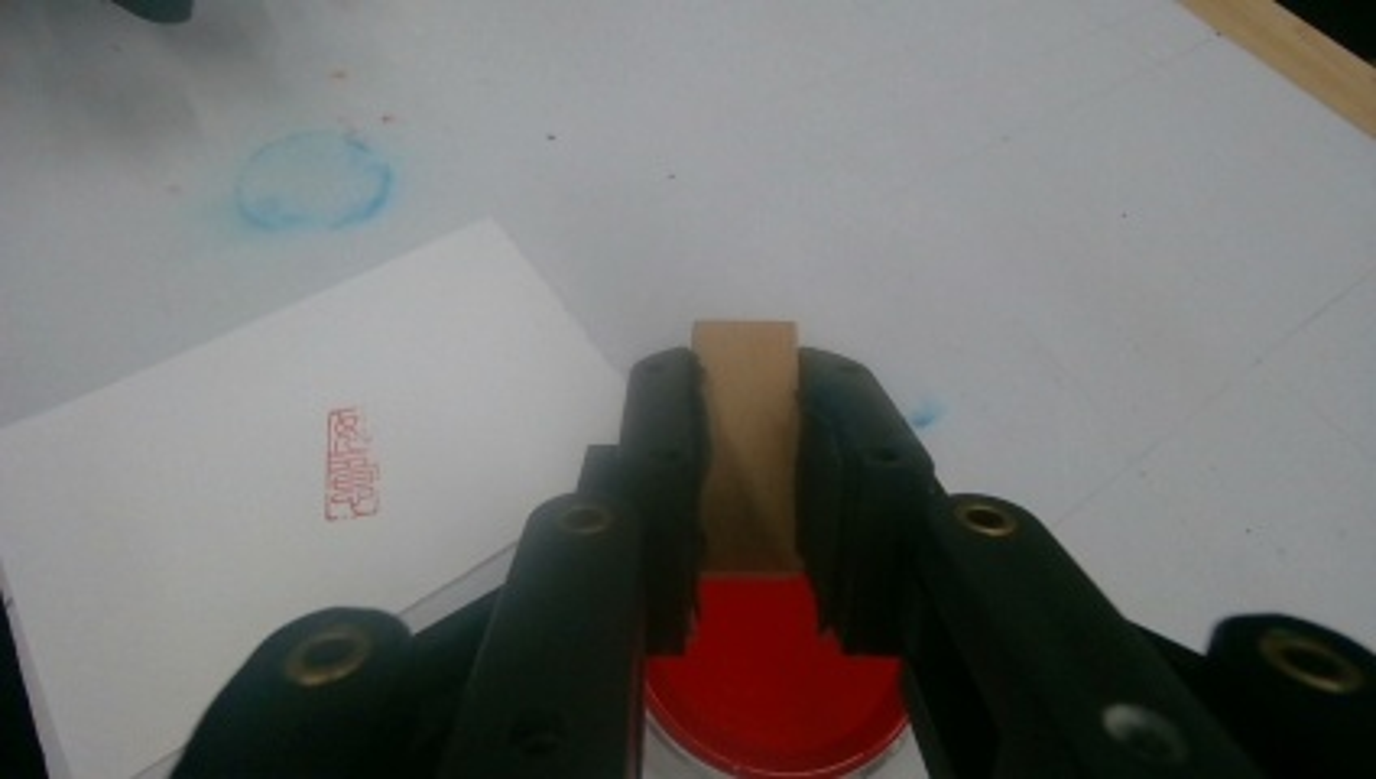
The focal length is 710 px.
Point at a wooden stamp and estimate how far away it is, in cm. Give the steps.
Position in the image: (748, 439)
Opposite edges: (744, 324), (753, 577)
Apparent span = √((753 − 744)² + (577 − 324)²) = 253 px
Physical span ≈ 3.6 cm
Distance = focal length × physical span ÷ apparent span = 710 × 3.6 ÷ 253 = 10.1 cm
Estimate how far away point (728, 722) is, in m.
0.154
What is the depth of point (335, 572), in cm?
17.2
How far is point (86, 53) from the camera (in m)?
0.247
